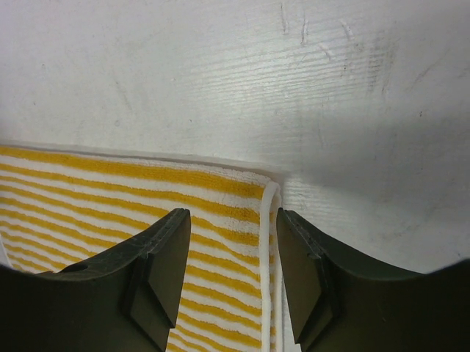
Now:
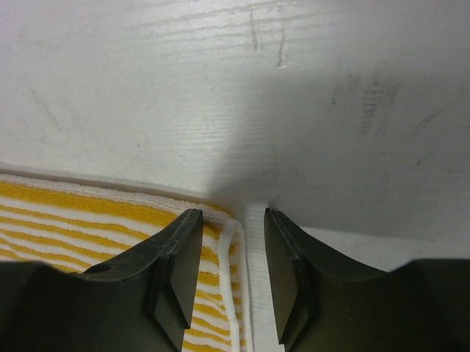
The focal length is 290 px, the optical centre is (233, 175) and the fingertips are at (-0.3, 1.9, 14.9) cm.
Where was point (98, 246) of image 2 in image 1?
[151, 218]
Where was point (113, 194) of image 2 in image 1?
[173, 164]
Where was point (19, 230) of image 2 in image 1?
[87, 206]
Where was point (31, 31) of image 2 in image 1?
[125, 36]
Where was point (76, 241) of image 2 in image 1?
[133, 214]
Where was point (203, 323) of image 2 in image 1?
[235, 303]
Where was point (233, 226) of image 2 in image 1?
[273, 189]
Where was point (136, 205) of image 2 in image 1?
[192, 171]
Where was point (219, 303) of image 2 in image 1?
[256, 271]
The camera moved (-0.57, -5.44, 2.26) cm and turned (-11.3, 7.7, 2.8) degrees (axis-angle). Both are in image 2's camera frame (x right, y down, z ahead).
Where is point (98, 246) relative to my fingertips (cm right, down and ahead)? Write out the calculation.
In image 1: (151, 218)
Lens distortion: small
With the camera's turn undone = (151, 218) rotated by (11.3, -7.7, -2.8) degrees = (109, 166)
Parallax in y = 166 - 246 = -80 px
Pixels from centre = 166 - 175 = -9 px
Depth = (focal length * move down - pixels from centre * move ahead) / parallax = (290 * (-5.44) - (-9) * 2.26) / (-80) = (-1577.6 - (-20.34)) / (-80) = -1557.26 / (-80) = 19.5 cm
Right of the camera: about -9.2 cm
Down from the camera: about 4.9 cm
Offset = (right, down, depth) - fingertips = (-9.2, 4.9, 19.5) - (-0.3, 1.9, 14.9) = (-8.9, 3.0, 4.6) cm
Between the fingers? no
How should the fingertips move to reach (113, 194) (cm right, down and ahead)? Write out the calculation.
In image 1: (173, 164)
Lens distortion: small
With the camera's turn undone = (173, 164) rotated by (11.3, -7.7, -2.8) degrees = (127, 108)
Parallax in y = 108 - 194 = -86 px
Pixels from centre = 108 - 175 = -67 px
Depth = (focal length * move down - pixels from centre * move ahead) / parallax = (290 * (-5.44) - (-67) * 2.26) / (-86) = (-1577.6 - (-151.42)) / (-86) = -1426.18 / (-86) = 16.6 cm
Right of the camera = (x - centre x) * depth / focal length = (113 - 233) * 16.6 / 290 = -6.9 cm
Down from the camera = (y - centre y) * depth / focal length = (194 - 175) * 16.6 / 290 = 1.1 cm
Offset = (right, down, depth) - fingertips = (-6.9, 1.1, 16.6) - (-0.3, 1.9, 14.9) = (-6.6, -0.8, 1.7) cm
Between the fingers? no
